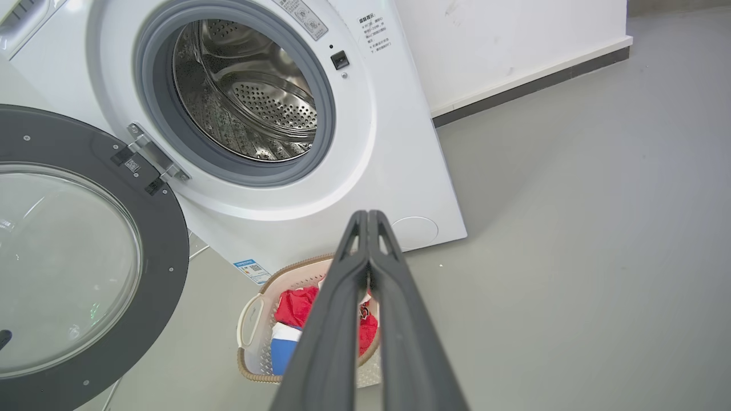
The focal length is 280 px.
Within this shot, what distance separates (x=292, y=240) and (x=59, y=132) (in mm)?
451

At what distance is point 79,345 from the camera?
0.42m

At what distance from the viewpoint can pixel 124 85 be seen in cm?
47.4

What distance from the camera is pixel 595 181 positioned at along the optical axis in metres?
0.65

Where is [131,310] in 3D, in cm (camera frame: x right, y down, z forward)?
(-40.6, 19.2, 48.2)

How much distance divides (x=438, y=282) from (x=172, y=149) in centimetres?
62.7

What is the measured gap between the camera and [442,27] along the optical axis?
0.89m

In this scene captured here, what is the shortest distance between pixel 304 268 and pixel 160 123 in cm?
40.6

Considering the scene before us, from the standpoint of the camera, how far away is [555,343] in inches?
18.20

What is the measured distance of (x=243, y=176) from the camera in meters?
0.60

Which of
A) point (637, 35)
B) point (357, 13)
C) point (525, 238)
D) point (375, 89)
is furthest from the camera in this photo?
point (637, 35)

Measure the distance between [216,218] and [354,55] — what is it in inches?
18.85

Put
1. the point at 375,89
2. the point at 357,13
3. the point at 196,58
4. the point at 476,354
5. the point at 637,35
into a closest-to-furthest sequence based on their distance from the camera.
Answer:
the point at 357,13, the point at 375,89, the point at 476,354, the point at 196,58, the point at 637,35

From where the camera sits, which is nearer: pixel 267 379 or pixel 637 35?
pixel 267 379

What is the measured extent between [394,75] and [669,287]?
572 millimetres

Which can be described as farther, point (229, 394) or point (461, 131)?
point (461, 131)

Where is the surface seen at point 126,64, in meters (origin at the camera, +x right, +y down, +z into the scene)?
(-0.389, -0.227, 0.450)

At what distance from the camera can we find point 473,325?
0.54 meters

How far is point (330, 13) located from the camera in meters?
0.38

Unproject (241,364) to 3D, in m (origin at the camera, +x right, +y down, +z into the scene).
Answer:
(-0.220, 0.297, 0.507)

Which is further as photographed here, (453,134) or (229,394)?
(453,134)

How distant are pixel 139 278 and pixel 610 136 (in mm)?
1119

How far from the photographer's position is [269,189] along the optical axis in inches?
23.84
